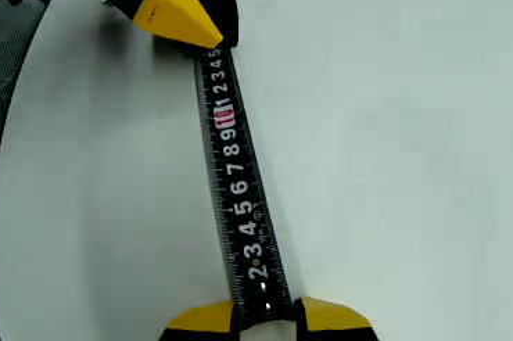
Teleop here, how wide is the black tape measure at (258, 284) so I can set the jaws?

Somewhere near 0.023 m.

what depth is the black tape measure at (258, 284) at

It's roughly 0.112 m from the lens.

